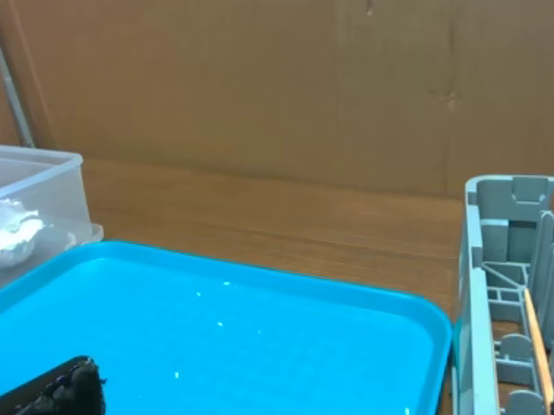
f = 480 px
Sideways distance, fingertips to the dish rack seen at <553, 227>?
right 185mm
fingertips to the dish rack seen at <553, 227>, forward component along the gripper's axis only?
278mm
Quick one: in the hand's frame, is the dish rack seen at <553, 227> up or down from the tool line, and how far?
down 104mm
